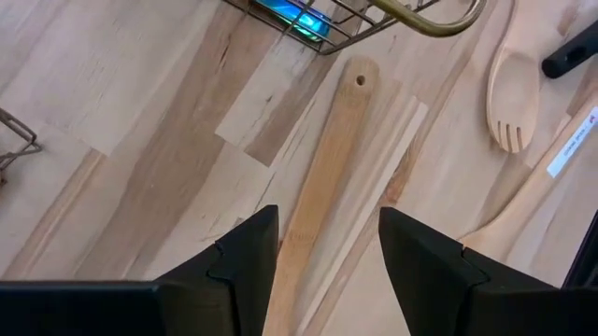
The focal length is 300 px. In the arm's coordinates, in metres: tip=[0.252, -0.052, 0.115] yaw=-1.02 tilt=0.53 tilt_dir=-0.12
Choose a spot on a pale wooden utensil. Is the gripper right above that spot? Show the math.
Pale wooden utensil: pixel (322, 187)
Where the gripper would land: (262, 205)
Error right in the image ≈ 0.043 m
Error up in the image ≈ 0.013 m
Image right, in the arm's axes = (cos(yaw), sin(yaw)) = (cos(-1.02), sin(-1.02)) = (0.523, -0.852)
Image up, in the arm's axes = (-sin(yaw), cos(yaw)) = (0.852, 0.523)
Move = error right × image right + error up × image up = 0.043 × (0.523, -0.852) + 0.013 × (0.852, 0.523) = (0.034, -0.030) m
Goal = tip + move = (0.252, -0.052) + (0.034, -0.030) = (0.286, -0.082) m
Length of the move = √(0.034² + (-0.030)²) = 0.045 m
Lined up (within 0.02 m)? 0.045 ≥ 0.02, so no
